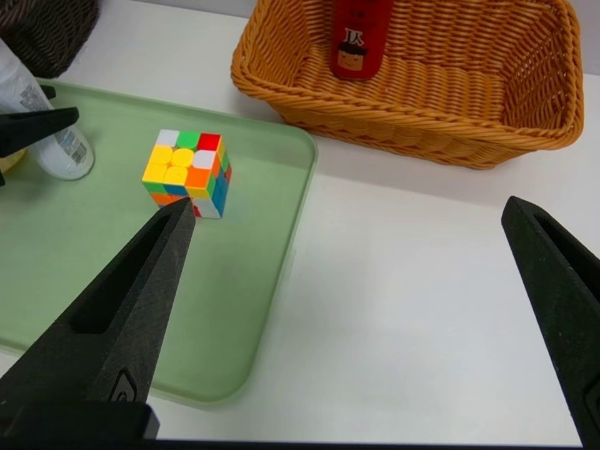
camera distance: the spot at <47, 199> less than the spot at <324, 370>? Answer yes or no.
No.
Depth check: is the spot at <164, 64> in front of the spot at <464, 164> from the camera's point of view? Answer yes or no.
No.
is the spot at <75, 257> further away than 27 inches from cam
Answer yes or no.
No.
